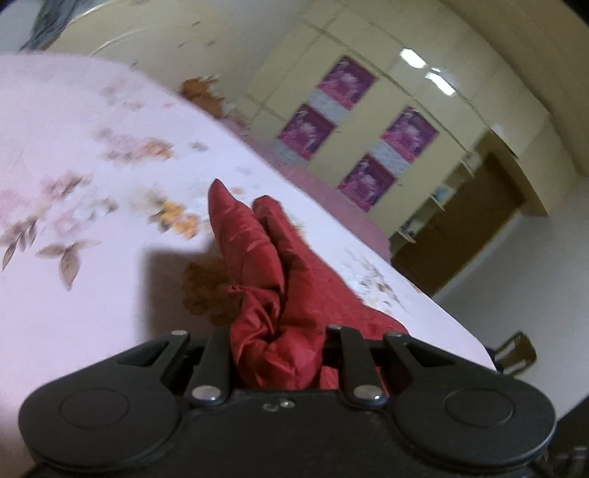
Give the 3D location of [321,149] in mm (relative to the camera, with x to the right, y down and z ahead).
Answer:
(301, -988, 2584)

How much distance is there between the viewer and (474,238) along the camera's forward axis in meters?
3.001

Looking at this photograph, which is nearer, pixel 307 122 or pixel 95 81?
pixel 95 81

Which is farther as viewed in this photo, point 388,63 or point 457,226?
point 457,226

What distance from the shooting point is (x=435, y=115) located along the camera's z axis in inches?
84.89

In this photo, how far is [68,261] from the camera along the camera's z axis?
194mm

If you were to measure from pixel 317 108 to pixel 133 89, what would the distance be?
217.8 centimetres

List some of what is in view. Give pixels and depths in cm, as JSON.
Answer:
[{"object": "floral bed", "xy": [73, 147], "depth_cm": 29.1}]

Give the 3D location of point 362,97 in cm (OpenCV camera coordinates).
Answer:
(66.9, -144.1, 228.6)

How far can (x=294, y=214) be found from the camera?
0.641m

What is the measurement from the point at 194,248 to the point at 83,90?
1.661 ft

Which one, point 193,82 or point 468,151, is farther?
point 468,151

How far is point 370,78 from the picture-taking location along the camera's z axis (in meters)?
2.184

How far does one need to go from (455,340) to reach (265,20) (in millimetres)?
2547

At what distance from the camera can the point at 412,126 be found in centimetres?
227.0

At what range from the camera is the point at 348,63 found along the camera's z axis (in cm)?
217.4

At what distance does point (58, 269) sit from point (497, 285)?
138.98 inches

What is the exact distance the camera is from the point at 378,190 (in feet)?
8.559
